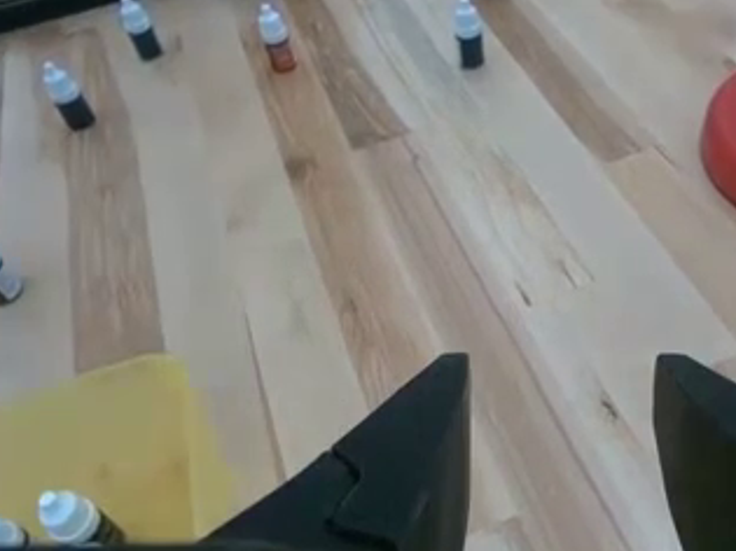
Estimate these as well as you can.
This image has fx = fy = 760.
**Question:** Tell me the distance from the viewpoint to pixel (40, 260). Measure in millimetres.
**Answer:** about 480 mm

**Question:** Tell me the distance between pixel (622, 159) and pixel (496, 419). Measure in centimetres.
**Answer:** about 18.9 cm

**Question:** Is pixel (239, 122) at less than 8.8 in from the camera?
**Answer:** no

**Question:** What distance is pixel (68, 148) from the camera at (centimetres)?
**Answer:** about 55.2 cm

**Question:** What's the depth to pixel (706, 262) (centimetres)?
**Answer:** about 37.7 cm

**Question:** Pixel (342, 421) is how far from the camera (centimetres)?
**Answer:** about 36.4 cm

